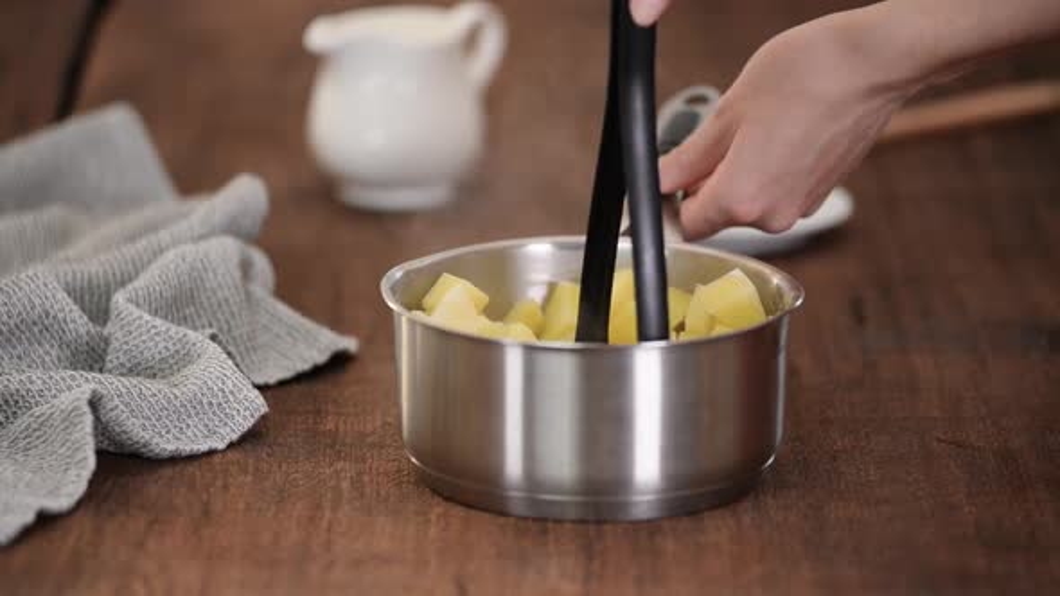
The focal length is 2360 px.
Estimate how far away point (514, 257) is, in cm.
108.2
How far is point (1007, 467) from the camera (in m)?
1.032
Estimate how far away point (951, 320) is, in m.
1.254
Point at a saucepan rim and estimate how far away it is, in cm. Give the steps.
Position in the image: (577, 243)
Edge pixels: (379, 286), (803, 297)
Size in the image = sqrt((803 - 379)^2 + (297 - 286)^2) = 424 px
Actual size: about 18.2 cm
Depth = focal length * actual size / size in the image = 2360 * 18.2 / 424 = 101.3 cm
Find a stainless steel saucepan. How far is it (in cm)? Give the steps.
Position in the image: (588, 395)
Edge pixels: (397, 381), (782, 410)
Size in the image = sqrt((782 - 397)^2 + (410 - 381)^2) = 386 px
Actual size: about 15.6 cm
Depth = focal length * actual size / size in the image = 2360 * 15.6 / 386 = 95.4 cm
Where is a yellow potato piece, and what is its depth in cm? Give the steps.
Position in the image: (724, 304)
Edge pixels: (685, 318), (757, 295)
Size in the image = sqrt((757 - 685)^2 + (318 - 295)^2) = 76 px
Actual size: about 3.2 cm
Depth = focal length * actual size / size in the image = 2360 * 3.2 / 76 = 99.4 cm
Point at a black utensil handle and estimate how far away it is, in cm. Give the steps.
Position in the image: (644, 175)
Edge pixels: (626, 2), (654, 340)
Size in the image = sqrt((654 - 626)^2 + (340 - 2)^2) = 339 px
Actual size: about 13.5 cm
Depth = focal length * actual size / size in the image = 2360 * 13.5 / 339 = 94.0 cm
